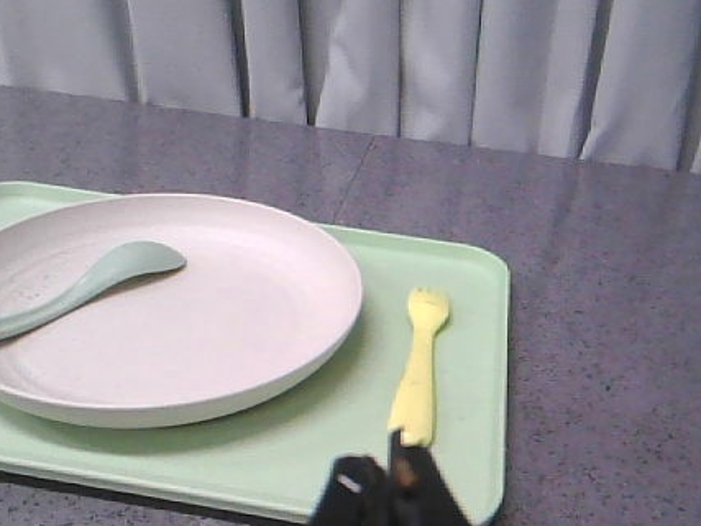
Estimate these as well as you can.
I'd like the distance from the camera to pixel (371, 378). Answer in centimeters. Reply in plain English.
The camera sees pixel (371, 378) at a depth of 43.1 centimeters.
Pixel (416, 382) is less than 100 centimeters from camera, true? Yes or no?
yes
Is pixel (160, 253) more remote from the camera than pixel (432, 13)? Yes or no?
no
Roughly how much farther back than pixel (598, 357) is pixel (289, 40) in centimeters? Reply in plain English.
The camera's distance to pixel (289, 40) is greater than its distance to pixel (598, 357) by 30.6 centimeters.
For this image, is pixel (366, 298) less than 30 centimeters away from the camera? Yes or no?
no
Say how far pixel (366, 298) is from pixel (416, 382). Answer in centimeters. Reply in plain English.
The vector from pixel (366, 298) to pixel (416, 382) has a length of 9.5 centimeters.
